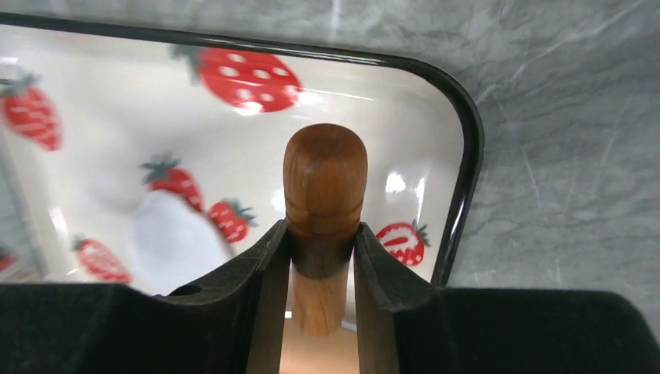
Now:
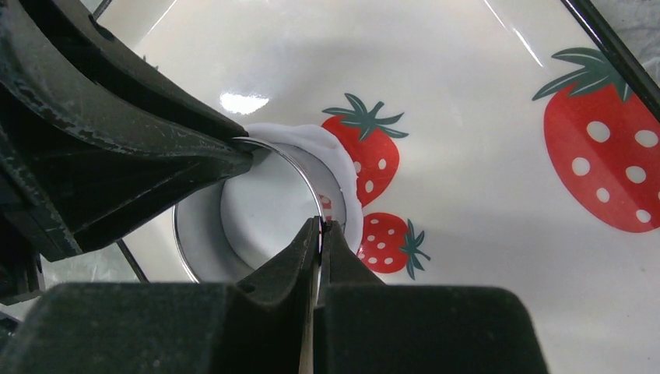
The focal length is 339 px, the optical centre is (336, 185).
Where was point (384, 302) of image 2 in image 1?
on the gripper
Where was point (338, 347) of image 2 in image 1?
on the gripper
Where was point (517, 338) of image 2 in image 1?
on the gripper
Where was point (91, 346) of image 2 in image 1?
on the gripper
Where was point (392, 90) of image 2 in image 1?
hidden
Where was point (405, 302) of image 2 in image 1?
on the gripper
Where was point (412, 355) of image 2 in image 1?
on the gripper
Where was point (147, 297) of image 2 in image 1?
on the gripper
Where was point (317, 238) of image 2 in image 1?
on the gripper
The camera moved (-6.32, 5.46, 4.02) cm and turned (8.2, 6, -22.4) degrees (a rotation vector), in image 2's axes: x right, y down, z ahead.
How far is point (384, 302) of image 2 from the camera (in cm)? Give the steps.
Same point in image 1: it moves with the camera, so can't triangulate
Depth ~ 3.2 cm
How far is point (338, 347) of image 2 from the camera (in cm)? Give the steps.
Same point in image 1: it moves with the camera, so can't triangulate
Depth ~ 3.0 cm
